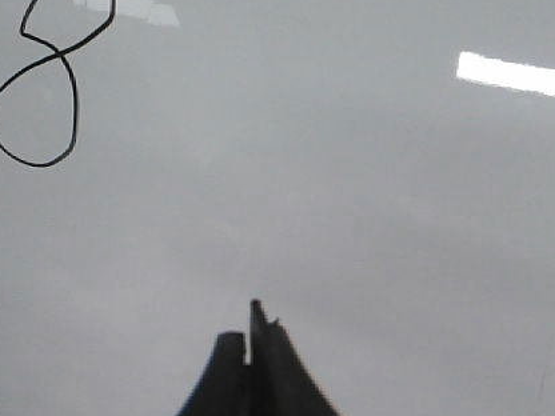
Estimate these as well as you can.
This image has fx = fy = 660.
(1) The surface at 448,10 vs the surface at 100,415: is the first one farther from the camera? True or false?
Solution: false
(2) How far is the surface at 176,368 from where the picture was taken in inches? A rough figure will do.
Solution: 16 inches
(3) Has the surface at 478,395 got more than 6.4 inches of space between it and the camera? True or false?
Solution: true
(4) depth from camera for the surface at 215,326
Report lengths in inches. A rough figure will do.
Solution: 15 inches
